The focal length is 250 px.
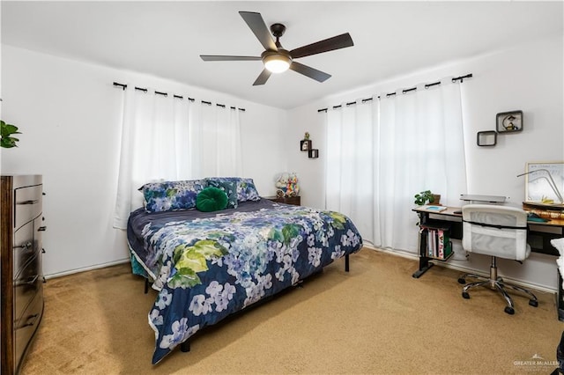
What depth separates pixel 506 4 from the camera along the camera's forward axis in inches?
74.9

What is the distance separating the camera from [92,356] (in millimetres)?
1577

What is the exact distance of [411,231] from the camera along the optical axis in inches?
130

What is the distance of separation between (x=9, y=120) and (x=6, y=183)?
2013 millimetres

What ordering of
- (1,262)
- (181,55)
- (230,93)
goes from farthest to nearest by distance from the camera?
(230,93) > (181,55) > (1,262)

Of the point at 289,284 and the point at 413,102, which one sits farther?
the point at 413,102

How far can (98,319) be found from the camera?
1.98 metres

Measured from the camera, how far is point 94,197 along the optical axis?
2973 mm

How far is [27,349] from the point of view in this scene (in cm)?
154

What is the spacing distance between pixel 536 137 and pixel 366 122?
1834 millimetres

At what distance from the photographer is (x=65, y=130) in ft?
9.11

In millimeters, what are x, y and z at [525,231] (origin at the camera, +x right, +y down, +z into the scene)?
(1963, 351, 2008)

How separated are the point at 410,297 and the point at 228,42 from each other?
9.73ft

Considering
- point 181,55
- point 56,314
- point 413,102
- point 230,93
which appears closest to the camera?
point 56,314

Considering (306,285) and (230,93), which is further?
(230,93)

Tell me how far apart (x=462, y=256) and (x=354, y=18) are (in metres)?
2.81

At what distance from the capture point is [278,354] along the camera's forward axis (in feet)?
5.24

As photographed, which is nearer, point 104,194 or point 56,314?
point 56,314

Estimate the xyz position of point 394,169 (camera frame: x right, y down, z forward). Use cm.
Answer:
(154, -25, 343)

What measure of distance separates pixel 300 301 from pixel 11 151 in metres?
3.22

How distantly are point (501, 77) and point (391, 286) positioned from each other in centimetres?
249

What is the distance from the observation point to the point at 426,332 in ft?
5.90

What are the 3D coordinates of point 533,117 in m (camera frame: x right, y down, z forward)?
(2.49, -0.69, 2.47)
